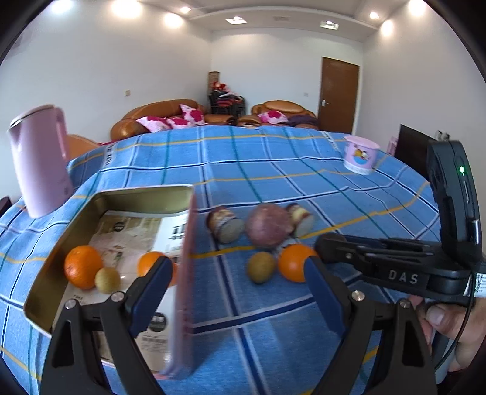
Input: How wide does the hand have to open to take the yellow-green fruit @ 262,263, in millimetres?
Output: 28 mm
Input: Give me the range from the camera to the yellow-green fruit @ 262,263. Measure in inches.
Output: 6.2 in
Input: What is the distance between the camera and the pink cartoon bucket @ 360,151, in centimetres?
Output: 37.2 cm
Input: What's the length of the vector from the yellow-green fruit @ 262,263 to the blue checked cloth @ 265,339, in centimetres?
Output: 6.7 cm
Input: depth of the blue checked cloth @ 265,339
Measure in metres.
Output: 0.115 m
